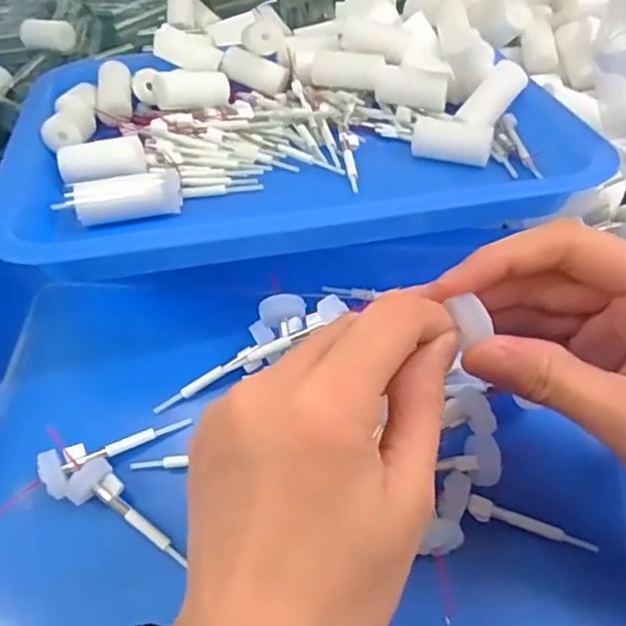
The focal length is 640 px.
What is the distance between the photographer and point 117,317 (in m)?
0.332

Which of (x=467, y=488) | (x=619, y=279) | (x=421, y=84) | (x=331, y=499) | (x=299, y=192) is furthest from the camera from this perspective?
(x=421, y=84)

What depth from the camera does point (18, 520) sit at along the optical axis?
0.290 metres

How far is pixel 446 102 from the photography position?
37.9 centimetres

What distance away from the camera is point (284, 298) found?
0.971 feet

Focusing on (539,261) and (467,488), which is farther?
(467,488)

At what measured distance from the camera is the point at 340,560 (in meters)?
0.161

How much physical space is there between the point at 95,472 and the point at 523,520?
0.588 ft

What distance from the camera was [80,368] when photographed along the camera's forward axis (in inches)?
12.69

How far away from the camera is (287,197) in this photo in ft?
1.065

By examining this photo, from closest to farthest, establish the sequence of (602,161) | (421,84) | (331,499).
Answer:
(331,499), (602,161), (421,84)

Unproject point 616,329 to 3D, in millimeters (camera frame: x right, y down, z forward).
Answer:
(102, 6, 214)

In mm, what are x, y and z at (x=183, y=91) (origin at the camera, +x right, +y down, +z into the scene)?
(-72, -124, 359)

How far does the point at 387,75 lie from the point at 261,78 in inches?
3.28

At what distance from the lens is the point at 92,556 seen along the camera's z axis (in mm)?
297

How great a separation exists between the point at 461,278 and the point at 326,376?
6.7 centimetres

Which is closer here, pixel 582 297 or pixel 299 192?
pixel 582 297

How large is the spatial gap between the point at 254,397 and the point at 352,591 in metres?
0.056

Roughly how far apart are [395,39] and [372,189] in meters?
0.122

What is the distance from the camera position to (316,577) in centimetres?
16.0

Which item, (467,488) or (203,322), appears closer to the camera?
(467,488)

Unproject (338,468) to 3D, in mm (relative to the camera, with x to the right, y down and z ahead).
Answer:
(6, 39, 162)

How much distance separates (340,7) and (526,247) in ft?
1.175
